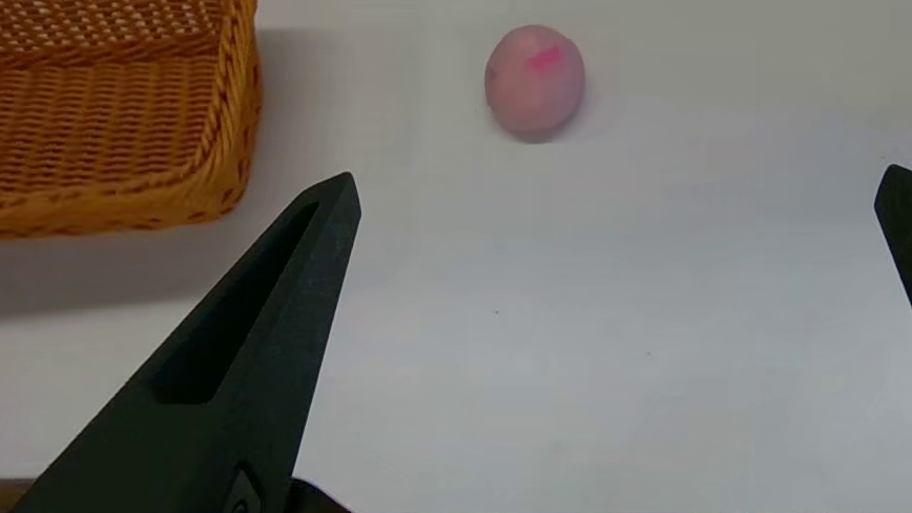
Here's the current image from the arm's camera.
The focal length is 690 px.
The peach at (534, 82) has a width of 7.4 cm.
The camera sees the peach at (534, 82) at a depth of 43.8 cm.
